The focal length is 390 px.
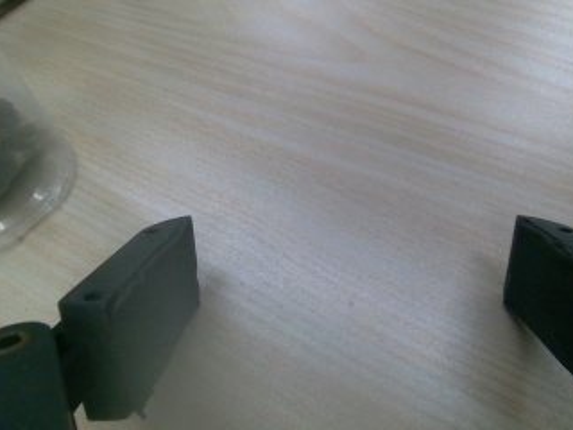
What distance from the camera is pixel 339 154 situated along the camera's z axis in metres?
0.131

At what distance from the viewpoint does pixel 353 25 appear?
0.158 meters

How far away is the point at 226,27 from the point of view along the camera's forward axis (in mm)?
161

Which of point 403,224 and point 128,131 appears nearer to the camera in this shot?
point 403,224

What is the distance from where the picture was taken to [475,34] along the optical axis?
0.503 feet

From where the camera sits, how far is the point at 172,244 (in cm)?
8.3

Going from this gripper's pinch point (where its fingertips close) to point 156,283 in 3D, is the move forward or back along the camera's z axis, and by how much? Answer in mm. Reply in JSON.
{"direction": "back", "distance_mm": 35}

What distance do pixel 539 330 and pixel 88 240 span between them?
0.125m

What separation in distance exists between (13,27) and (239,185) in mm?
129

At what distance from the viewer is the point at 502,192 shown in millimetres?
120

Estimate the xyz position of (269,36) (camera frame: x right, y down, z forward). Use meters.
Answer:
(-0.007, -0.072, 0.157)

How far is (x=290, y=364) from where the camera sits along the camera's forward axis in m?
0.102

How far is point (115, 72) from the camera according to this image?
0.514 ft

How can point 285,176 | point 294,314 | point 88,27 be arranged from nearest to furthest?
1. point 294,314
2. point 285,176
3. point 88,27

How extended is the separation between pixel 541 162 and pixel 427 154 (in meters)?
0.039

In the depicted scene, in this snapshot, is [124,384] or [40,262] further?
[40,262]

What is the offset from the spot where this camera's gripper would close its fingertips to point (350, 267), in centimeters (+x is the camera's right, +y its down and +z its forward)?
(0.1, 0.9, 0.1)

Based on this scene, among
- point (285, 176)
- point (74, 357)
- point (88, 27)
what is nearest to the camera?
point (74, 357)

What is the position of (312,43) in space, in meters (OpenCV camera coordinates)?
(0.011, -0.069, 0.155)

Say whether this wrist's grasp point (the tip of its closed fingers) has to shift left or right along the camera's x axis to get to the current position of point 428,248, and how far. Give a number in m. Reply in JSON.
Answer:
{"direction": "right", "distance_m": 0.025}

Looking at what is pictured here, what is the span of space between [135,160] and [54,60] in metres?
0.065

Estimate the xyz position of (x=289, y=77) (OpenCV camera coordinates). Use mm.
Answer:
(1, -52, 148)

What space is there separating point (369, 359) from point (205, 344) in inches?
1.73

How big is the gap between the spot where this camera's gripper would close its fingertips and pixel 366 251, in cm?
0.8

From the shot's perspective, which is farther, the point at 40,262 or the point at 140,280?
the point at 40,262

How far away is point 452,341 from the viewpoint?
0.331 ft

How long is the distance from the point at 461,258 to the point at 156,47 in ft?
0.461
